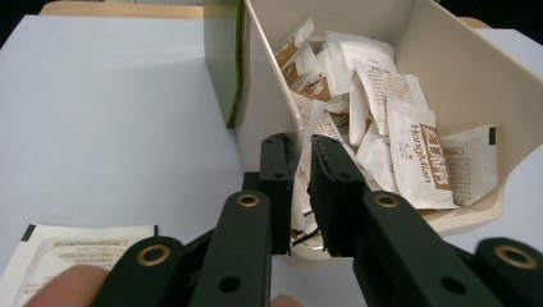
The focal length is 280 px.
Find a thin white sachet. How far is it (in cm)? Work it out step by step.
Location: (468, 145)
Endpoints: (467, 130), (481, 195)
Apparent size = √((481 - 467)² + (195 - 130)²) = 66 px
Physical size ≈ 3.9 cm
Distance from the camera = focal length · physical size / apparent size = 280 · 3.9 / 66 = 16.5 cm
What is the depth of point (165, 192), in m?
0.19
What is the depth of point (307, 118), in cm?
12.5
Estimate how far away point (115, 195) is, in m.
0.18
